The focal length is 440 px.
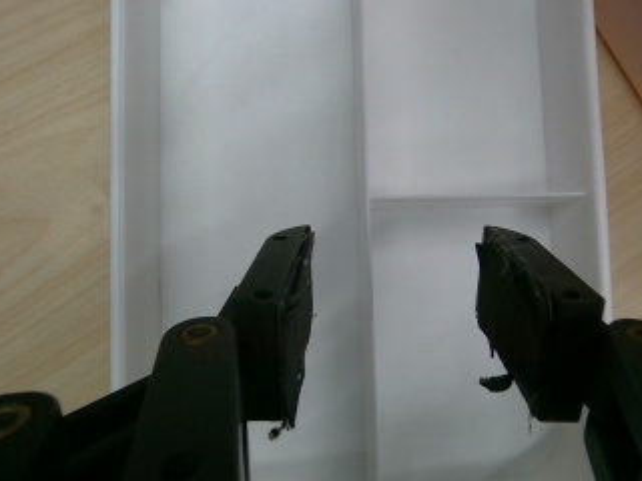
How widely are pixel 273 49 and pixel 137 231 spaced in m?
0.085

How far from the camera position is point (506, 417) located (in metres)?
0.159

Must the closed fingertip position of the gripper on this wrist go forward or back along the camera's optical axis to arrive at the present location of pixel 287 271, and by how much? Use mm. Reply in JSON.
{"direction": "back", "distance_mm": 27}

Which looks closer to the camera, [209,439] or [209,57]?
[209,439]

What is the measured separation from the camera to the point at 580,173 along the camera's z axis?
0.484 feet

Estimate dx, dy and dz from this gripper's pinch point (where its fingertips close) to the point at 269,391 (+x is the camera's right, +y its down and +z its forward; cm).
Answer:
(-2.9, 1.9, -3.3)

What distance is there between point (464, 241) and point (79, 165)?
14.5 cm

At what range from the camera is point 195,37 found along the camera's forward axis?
16.8cm

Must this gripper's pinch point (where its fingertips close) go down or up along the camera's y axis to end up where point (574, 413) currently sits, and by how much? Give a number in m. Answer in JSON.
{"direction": "down", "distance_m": 0.023}

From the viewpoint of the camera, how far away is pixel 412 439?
15.9 cm

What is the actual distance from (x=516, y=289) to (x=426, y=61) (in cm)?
11.5

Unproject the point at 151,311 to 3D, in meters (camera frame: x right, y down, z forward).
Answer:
(-0.061, 0.026, 0.163)

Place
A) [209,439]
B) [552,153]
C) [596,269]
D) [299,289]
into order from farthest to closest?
[552,153] → [596,269] → [299,289] → [209,439]

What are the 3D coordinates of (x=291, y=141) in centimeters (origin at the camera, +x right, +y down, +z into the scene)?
(-1.1, -3.7, 16.6)

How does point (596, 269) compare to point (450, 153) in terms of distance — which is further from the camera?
point (450, 153)

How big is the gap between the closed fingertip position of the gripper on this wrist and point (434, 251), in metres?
0.056

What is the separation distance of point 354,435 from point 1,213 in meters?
0.150

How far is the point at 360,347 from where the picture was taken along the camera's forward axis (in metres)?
0.161

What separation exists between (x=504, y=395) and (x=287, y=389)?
11.4 centimetres

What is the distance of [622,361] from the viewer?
6.0 centimetres

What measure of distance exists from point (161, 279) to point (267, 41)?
98 mm

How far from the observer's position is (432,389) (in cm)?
16.0

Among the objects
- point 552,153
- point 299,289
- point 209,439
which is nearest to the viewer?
point 209,439

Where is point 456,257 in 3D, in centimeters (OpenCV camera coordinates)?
(5.2, 0.7, 16.3)

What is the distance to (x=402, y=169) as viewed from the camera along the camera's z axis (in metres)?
0.164

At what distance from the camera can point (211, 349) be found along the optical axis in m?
0.070
